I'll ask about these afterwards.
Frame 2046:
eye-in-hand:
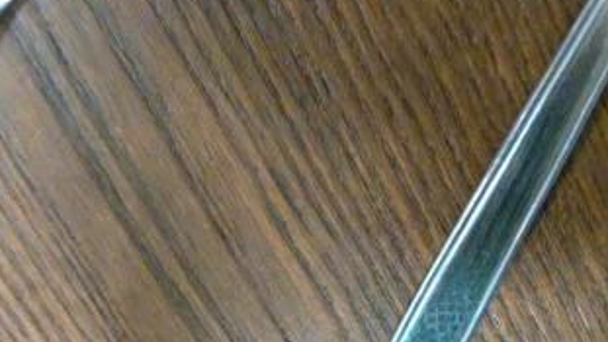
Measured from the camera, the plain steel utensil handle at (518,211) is three inches away.
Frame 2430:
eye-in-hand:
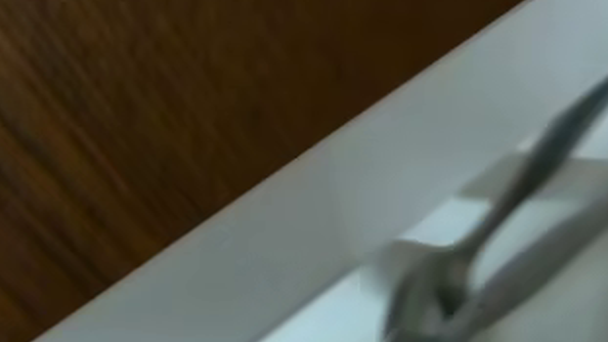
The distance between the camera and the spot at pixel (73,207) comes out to five inches.
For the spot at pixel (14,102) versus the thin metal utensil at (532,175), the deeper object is the thin metal utensil at (532,175).
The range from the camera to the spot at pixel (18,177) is five inches.
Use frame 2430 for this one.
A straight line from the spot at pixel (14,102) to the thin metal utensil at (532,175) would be four inches long.
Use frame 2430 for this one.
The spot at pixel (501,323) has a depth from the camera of six inches.
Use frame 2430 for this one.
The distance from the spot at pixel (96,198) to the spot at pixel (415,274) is three inches.
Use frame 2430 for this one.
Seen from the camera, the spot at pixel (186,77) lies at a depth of five inches.
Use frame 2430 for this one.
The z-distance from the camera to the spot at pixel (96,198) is five inches.
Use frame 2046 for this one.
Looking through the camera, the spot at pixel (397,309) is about four inches away.
